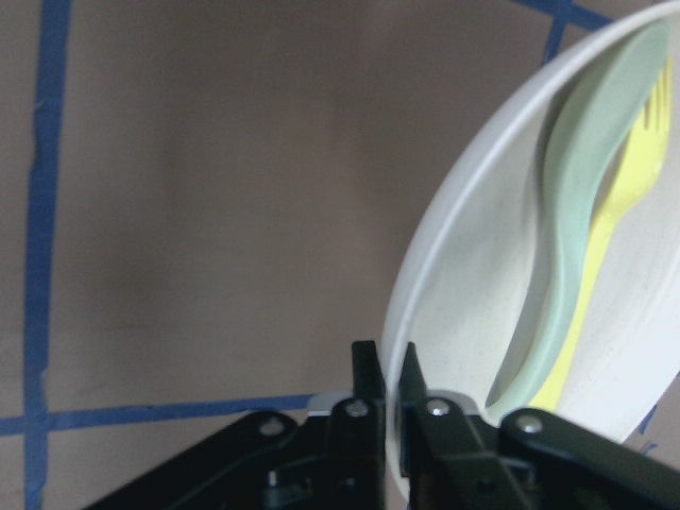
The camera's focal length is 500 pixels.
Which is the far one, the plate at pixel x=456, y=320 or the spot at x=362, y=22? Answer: spot at x=362, y=22
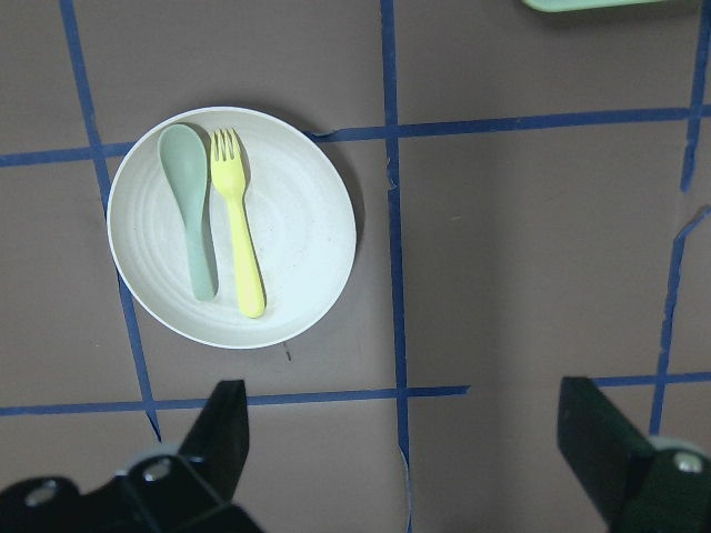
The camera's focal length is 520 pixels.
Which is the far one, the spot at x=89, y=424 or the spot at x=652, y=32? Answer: spot at x=89, y=424
